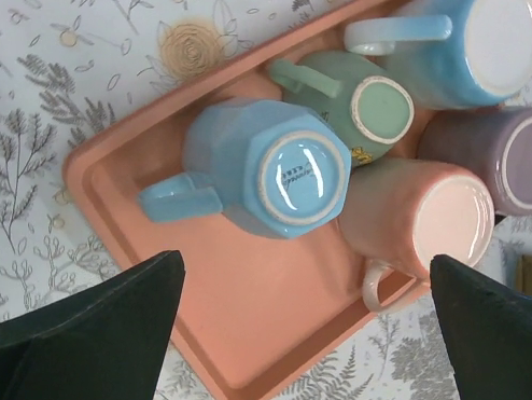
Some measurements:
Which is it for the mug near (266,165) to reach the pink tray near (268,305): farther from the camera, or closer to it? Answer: farther
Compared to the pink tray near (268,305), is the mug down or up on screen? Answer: up
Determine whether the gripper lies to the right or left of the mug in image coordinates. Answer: right
